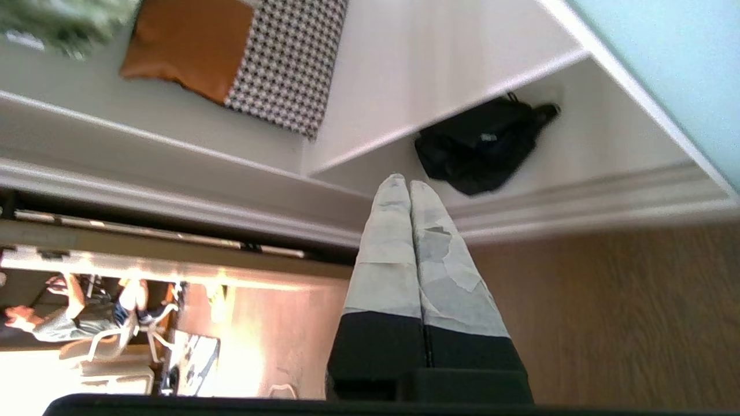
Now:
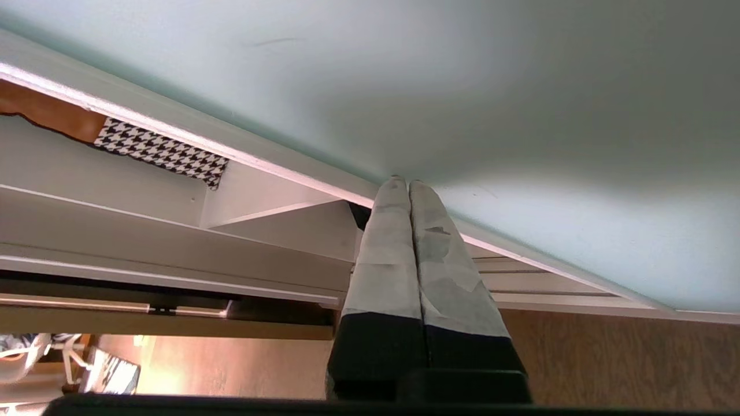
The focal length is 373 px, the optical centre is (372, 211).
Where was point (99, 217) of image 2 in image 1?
[226, 166]
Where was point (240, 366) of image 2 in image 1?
[318, 326]
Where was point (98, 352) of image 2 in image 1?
[177, 333]
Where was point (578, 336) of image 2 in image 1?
[650, 247]
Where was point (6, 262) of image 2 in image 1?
[166, 200]
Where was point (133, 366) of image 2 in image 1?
[213, 340]
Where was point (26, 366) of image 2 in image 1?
[120, 346]
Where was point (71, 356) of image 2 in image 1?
[155, 337]
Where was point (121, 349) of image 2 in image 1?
[199, 327]
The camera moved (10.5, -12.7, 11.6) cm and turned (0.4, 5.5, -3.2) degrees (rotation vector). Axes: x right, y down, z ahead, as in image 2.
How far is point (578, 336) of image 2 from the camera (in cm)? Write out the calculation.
In image 1: (650, 247)
Lens distortion: small
With the camera's turn undone = (650, 247) rotated by (-0.4, -5.5, 3.2) degrees = (596, 261)
Disparity in y = 261 - 336 = -75 px
Pixels from centre = 261 - 211 = 50 px
Depth = (focal length * move down - pixels from centre * move ahead) / disparity = (373 * (-12.7) - 50 * 11.6) / (-75) = (-4737.1 - 580) / (-75) = -5317.1 / (-75) = 70.9 cm
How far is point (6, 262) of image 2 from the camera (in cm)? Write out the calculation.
In image 1: (166, 200)
Lens distortion: small
With the camera's turn undone = (166, 200) rotated by (-0.4, -5.5, 3.2) degrees = (118, 189)
Disparity in x = 118 - 6 = 112 px
Pixels from centre = 118 - 372 = -254 px
Depth = (focal length * move right - pixels from centre * move ahead) / disparity = (373 * 10.5 - (-254) * 11.6) / 112 = (3916.5 - (-2946.4)) / 112 = 6862.9 / 112 = 61.3 cm
